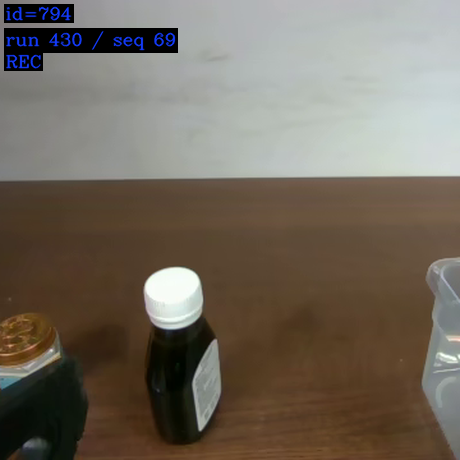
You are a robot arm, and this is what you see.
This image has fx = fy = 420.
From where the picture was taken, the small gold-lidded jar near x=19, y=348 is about two hundred fifty-five millimetres away.
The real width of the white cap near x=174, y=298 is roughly twenty-eight millimetres.
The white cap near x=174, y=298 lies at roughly two hundred eleven millimetres from the camera.
